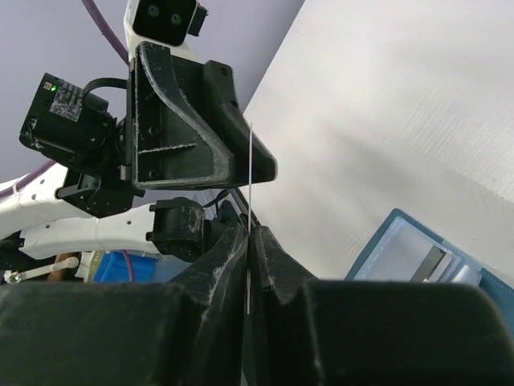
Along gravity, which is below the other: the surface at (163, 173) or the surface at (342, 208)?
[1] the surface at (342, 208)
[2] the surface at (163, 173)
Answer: 1
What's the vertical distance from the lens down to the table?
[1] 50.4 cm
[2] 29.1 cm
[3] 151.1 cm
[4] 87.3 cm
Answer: 2
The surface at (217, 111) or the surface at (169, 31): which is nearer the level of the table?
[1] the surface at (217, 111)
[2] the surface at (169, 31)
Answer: 1
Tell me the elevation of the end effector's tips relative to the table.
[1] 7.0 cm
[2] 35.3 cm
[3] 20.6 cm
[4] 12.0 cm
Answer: 3
